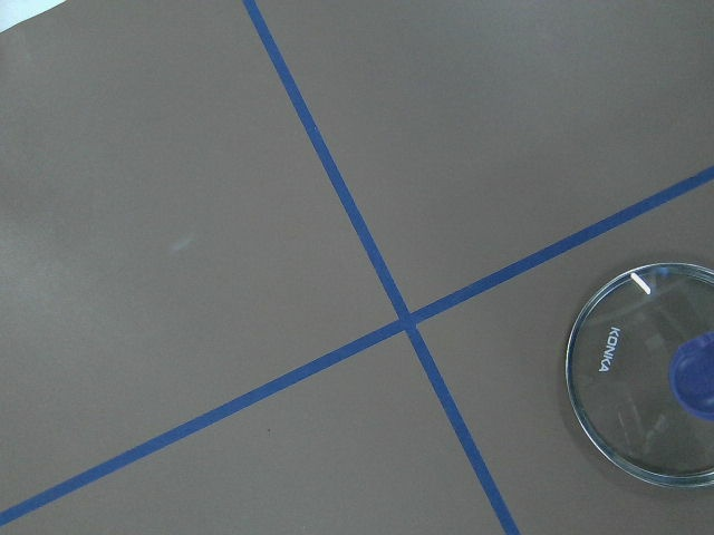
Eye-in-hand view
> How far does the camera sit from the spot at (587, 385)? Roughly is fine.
16 in from the camera.
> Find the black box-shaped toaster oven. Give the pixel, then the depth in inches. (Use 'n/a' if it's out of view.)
n/a
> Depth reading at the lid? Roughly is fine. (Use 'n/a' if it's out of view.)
Around 16 in.
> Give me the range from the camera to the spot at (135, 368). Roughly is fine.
About 17 in from the camera.
